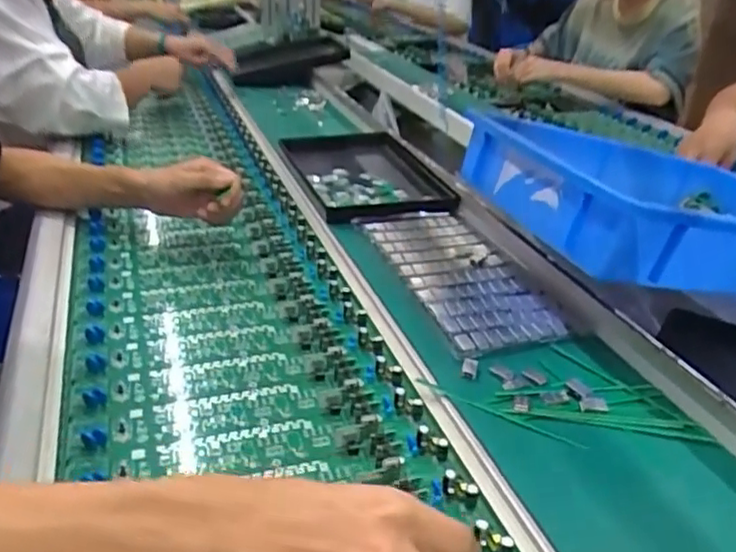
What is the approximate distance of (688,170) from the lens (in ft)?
2.831

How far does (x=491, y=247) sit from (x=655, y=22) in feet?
3.509

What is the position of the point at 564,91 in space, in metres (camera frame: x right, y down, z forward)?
(0.473, -0.444, 1.549)

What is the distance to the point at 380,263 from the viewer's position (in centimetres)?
75.8

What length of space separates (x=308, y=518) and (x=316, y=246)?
1.733 feet

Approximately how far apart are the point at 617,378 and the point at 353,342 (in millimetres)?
246

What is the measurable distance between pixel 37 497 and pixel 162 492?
0.194 ft

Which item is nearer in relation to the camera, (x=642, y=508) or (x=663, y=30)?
(x=642, y=508)

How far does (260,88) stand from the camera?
166.6cm

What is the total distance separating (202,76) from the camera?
1.556 meters

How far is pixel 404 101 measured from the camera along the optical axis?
146.9cm

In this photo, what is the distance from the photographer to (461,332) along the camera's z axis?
629 mm

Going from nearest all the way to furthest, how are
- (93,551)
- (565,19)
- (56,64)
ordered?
1. (93,551)
2. (56,64)
3. (565,19)

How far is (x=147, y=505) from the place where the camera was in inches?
12.14

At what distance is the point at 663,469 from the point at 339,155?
0.706 m

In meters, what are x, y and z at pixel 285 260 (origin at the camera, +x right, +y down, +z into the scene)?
(-0.096, -0.018, 0.751)

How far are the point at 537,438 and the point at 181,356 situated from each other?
1.081ft

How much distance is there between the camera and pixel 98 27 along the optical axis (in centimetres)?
146.8

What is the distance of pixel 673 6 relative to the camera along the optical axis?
148.6 cm

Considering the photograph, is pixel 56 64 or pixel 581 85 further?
pixel 581 85

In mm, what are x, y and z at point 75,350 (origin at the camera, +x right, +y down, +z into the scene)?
(-275, 70, 605)

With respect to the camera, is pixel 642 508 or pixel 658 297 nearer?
pixel 642 508

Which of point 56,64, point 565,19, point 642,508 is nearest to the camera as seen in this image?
point 642,508
